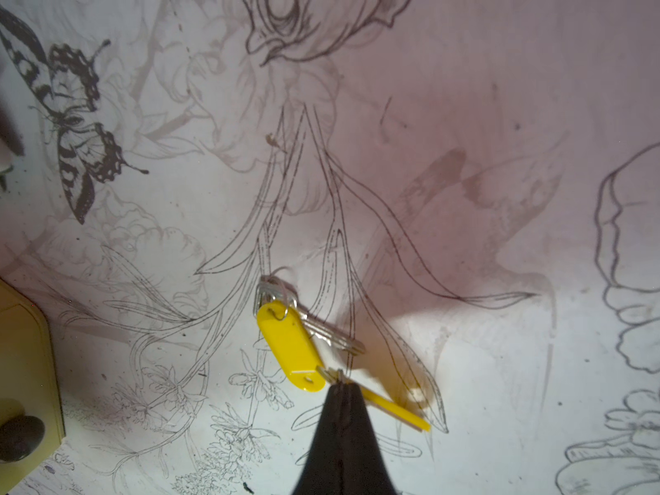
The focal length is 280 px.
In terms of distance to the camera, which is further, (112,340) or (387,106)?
(112,340)

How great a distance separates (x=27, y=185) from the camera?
16.2 centimetres

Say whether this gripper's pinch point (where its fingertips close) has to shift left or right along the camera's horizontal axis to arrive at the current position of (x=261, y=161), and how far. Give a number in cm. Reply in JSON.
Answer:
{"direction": "left", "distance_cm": 3.1}

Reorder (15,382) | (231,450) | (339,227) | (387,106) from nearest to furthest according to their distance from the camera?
(387,106)
(339,227)
(231,450)
(15,382)

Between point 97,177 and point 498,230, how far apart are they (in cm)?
17.5

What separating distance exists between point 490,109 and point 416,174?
0.03 meters

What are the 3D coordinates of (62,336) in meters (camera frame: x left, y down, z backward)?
(0.200, 0.062, -0.220)

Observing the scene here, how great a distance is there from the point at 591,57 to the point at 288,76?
81 millimetres

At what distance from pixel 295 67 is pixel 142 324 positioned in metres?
0.16

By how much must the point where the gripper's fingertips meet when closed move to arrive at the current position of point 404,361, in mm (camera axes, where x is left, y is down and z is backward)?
(-25, -5, -18)

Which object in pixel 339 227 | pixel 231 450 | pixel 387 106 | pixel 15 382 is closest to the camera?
pixel 387 106

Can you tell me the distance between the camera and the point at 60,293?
0.643ft

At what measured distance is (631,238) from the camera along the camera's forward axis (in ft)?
0.24

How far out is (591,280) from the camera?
3.14 inches

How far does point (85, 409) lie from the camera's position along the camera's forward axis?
0.26m

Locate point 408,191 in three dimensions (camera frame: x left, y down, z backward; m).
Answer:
(-0.026, -0.017, -0.089)

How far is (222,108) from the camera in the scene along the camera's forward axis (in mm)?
102

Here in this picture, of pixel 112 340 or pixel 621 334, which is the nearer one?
pixel 621 334

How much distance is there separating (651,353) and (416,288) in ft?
0.24

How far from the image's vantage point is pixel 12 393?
0.719ft

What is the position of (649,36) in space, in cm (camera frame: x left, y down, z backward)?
(-7.3, -4.5, -5.9)

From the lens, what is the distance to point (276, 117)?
3.77 inches

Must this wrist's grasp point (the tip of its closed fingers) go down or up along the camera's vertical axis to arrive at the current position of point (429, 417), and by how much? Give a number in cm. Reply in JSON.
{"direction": "down", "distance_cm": 2.0}

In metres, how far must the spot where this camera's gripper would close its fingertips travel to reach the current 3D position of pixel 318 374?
0.04

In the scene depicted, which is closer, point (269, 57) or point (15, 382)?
point (269, 57)

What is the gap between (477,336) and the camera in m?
0.10
